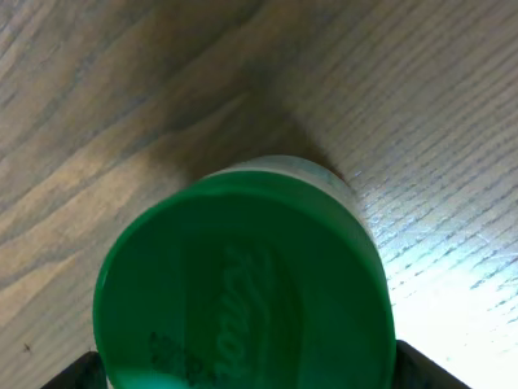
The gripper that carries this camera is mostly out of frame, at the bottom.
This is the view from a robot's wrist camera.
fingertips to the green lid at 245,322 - 2.0 centimetres
